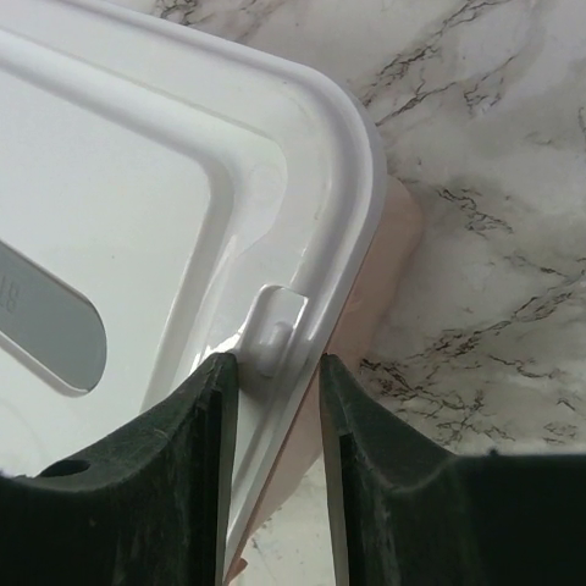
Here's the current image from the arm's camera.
* **end effector tip to the white lid distance:** 9.7 cm
